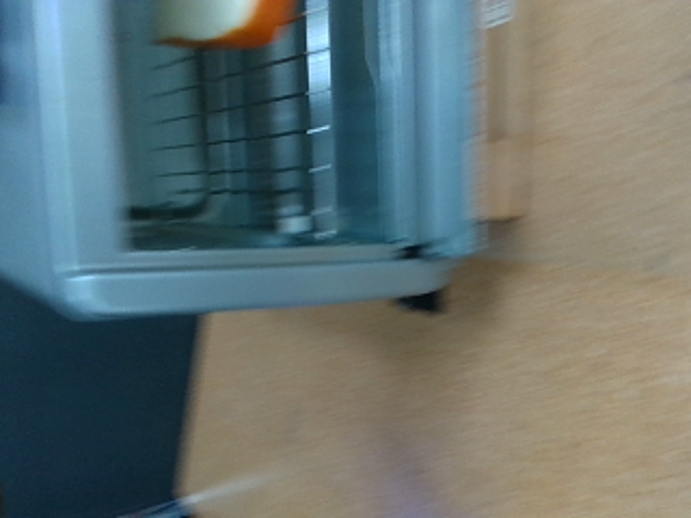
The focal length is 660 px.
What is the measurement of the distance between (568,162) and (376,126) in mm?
106

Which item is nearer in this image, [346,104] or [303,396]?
[346,104]

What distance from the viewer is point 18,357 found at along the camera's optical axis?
67.0 centimetres

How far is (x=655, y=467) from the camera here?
33.2cm

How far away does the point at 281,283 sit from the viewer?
0.296m

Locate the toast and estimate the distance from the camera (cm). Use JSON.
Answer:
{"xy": [227, 18], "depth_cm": 32.6}

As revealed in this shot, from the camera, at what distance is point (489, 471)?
42.4 cm

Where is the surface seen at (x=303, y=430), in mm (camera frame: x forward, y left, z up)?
(607, 49, -159)

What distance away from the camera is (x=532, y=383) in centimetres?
39.1

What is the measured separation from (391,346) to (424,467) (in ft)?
0.291

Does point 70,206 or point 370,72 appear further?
point 370,72

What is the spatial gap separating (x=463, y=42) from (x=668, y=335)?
174 mm

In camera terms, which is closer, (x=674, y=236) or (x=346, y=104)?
(x=674, y=236)

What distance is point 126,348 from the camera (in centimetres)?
73.3

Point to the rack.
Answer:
(238, 130)

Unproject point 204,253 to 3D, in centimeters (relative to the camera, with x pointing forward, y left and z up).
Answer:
(28.6, 6.6, 0.2)

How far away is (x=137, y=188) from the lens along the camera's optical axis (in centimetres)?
48.1

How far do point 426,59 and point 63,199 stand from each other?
18.5cm

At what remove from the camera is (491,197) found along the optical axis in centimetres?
36.9
